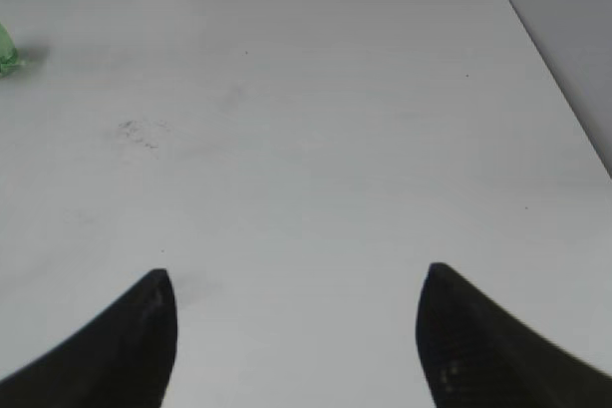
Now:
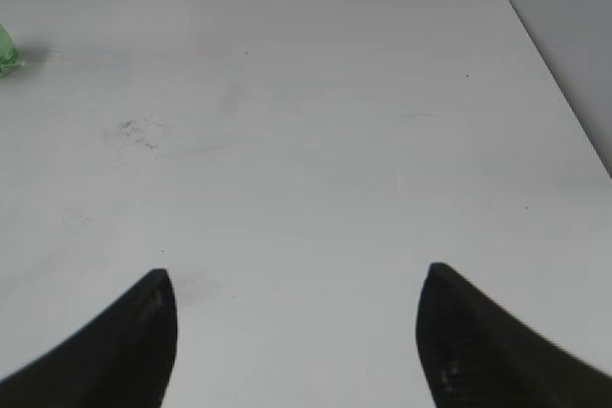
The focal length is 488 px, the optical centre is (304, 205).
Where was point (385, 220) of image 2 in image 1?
[384, 221]
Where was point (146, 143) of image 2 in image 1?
[145, 143]
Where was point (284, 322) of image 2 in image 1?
[284, 323]
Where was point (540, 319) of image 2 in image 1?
[539, 320]
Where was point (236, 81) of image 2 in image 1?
[236, 81]
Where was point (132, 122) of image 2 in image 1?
[131, 122]
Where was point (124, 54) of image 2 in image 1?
[123, 54]
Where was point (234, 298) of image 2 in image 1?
[234, 299]
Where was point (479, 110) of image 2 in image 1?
[479, 110]
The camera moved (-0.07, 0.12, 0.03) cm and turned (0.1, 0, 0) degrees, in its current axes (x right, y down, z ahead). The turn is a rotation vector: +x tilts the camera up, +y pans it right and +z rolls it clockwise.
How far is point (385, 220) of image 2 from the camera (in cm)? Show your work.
Same point in image 1: (384, 221)
Lens distortion: small
Corrected for the turn = (384, 221) rotated by (-0.1, 0, 0) degrees = (384, 222)
Parallax in y = 222 - 220 = 2 px, too small to triangulate
Depth by eye ≈ 40.6 cm
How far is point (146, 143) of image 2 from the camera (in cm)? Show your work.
Same point in image 1: (145, 143)
Lens distortion: small
Corrected for the turn = (145, 143) rotated by (-0.1, 0, 0) degrees = (145, 144)
Parallax in x = 145 - 146 = -1 px, too small to triangulate
Depth by eye ≈ 46.8 cm
